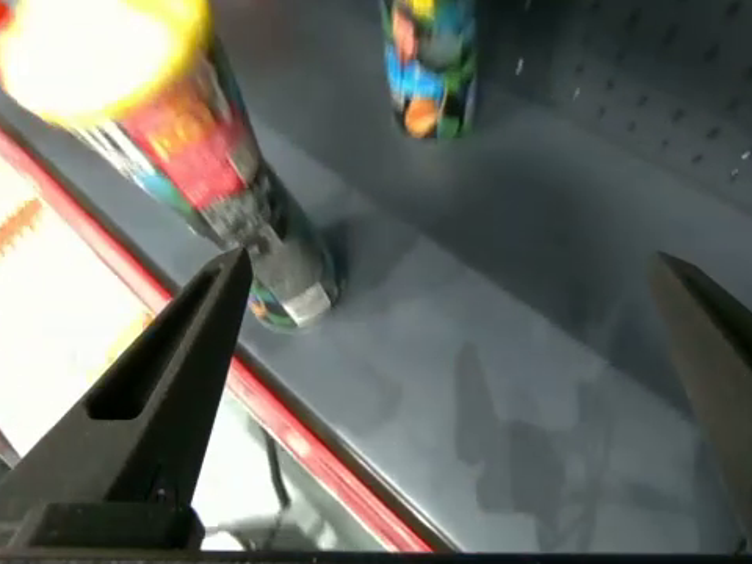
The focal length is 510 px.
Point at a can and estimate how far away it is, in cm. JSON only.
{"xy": [430, 54], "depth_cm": 32.9}
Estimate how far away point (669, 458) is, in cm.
29.1
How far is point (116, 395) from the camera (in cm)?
8.2
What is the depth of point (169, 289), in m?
0.360
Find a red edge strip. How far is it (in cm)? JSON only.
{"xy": [273, 414], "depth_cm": 32.8}
